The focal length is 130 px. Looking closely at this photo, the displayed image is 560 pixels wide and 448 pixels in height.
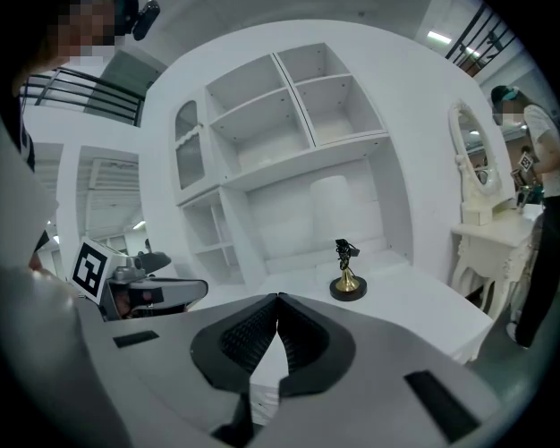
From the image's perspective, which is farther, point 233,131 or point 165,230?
point 165,230

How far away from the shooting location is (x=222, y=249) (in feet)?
2.709

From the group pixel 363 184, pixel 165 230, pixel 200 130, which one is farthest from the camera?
pixel 165 230

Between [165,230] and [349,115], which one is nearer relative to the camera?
[349,115]

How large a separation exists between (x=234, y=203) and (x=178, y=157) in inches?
15.85

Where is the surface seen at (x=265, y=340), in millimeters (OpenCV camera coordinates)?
(-11, 88, 83)

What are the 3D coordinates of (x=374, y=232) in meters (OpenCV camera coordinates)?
(0.497, 0.047, 0.628)

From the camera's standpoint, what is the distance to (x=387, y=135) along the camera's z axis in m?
0.354

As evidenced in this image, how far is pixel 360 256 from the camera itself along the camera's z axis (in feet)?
2.047

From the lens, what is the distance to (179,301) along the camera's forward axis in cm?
11.9

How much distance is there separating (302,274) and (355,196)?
0.476 m

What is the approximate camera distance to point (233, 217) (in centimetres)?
56.0

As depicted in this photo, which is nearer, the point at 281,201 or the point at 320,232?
the point at 320,232

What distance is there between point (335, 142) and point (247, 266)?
0.604 metres

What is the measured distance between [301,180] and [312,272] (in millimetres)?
473

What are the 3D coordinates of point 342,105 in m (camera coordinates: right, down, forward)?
(0.333, -0.631, 0.546)

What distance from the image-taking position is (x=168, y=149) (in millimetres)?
563

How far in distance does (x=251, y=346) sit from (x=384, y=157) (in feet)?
2.227

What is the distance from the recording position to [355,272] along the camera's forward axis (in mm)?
506

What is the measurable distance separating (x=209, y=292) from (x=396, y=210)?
0.989 metres

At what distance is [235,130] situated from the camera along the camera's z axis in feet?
1.982

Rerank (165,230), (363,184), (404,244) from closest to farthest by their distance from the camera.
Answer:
(404,244)
(363,184)
(165,230)

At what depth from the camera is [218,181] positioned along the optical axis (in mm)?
513
